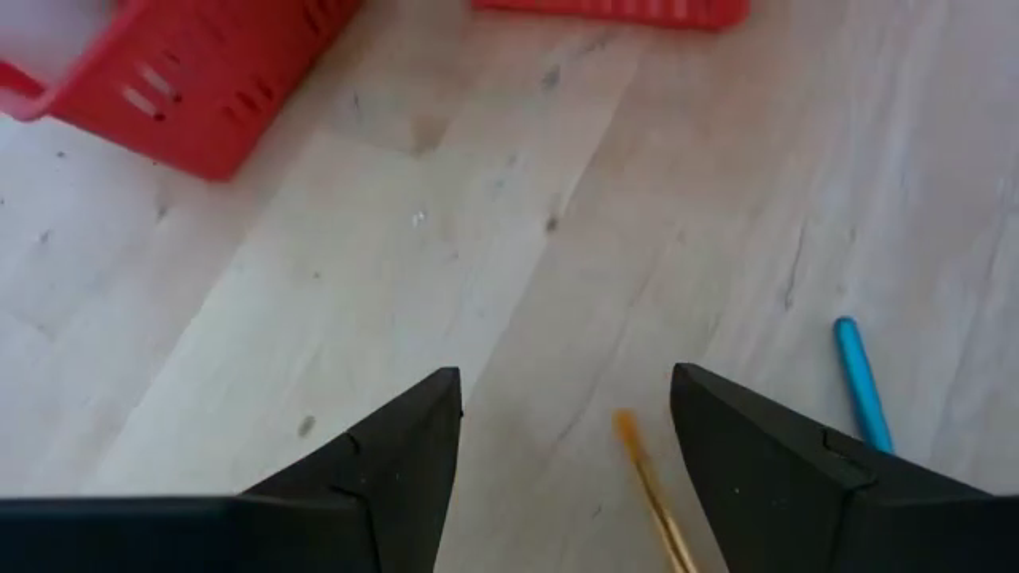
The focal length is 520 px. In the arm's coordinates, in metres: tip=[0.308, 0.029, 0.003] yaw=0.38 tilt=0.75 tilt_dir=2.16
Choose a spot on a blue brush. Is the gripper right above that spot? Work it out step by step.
Blue brush: at (862, 382)
Where the gripper would land: (570, 396)
Gap right in the picture: about 0.063 m
Gap up in the picture: about -0.001 m
Picture right, in the arm's axes = (cos(yaw), sin(yaw)) = (cos(0.38), sin(0.38)) = (0.929, 0.371)
Picture up, in the arm's axes = (-sin(yaw), cos(yaw)) = (-0.371, 0.929)
Move = gap right * picture right + gap up * picture up = 0.063 * (0.929, 0.371) + (-0.001) * (-0.371, 0.929) = (0.059, 0.022) m
Goal = tip + move = (0.308, 0.029) + (0.059, 0.022) = (0.367, 0.051) m
Distance to move = sqrt(0.059^2 + 0.022^2) = 0.063 m
Lined up (within 0.02 m)? 0.063 >= 0.02, so no
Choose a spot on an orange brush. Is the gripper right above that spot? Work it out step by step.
Orange brush: at (653, 494)
Where the gripper would land: (570, 396)
Gap right in the picture: about 0.018 m
Gap up in the picture: about -0.022 m
Picture right, in the arm's axes = (cos(yaw), sin(yaw)) = (cos(0.38), sin(0.38)) = (0.929, 0.371)
Picture up, in the arm's axes = (-sin(yaw), cos(yaw)) = (-0.371, 0.929)
Move = gap right * picture right + gap up * picture up = 0.018 * (0.929, 0.371) + (-0.022) * (-0.371, 0.929) = (0.025, -0.014) m
Goal = tip + move = (0.308, 0.029) + (0.025, -0.014) = (0.333, 0.015) m
Distance to move = sqrt(0.025^2 + (-0.014)^2) = 0.029 m
Lined up (within 0.02 m)? 0.029 >= 0.02, so no
